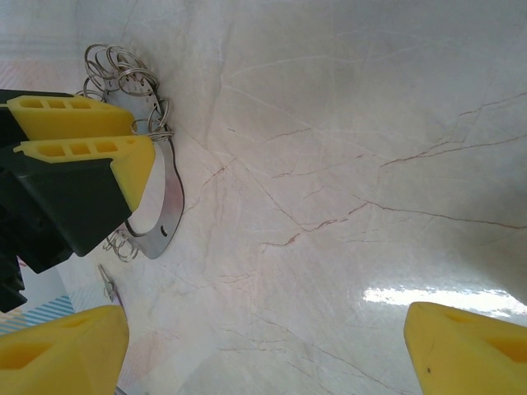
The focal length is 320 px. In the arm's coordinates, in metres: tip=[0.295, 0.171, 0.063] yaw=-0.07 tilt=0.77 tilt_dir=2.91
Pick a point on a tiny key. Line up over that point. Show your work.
Tiny key: pixel (108, 284)
Spot straight below the gripper: (357, 251)
Offset right in the picture ≈ -0.312 m
Offset up in the picture ≈ -0.163 m
Picture right, in the arm's axes = (cos(yaw), sin(yaw)) = (cos(-0.07), sin(-0.07)) = (0.998, -0.070)
Picture up, in the arm's axes = (-sin(yaw), cos(yaw)) = (0.070, 0.998)
Move = offset right × picture right + offset up × picture up = -0.312 × (0.998, -0.070) + (-0.163) × (0.070, 0.998) = (-0.323, -0.141) m
Target = tip + move = (0.295, 0.171) + (-0.323, -0.141) = (-0.028, 0.030) m
Length of the move = √((-0.323)² + (-0.141)²) = 0.352 m
Lined up already (within 0.02 m)? 0.352 ≥ 0.02, so no
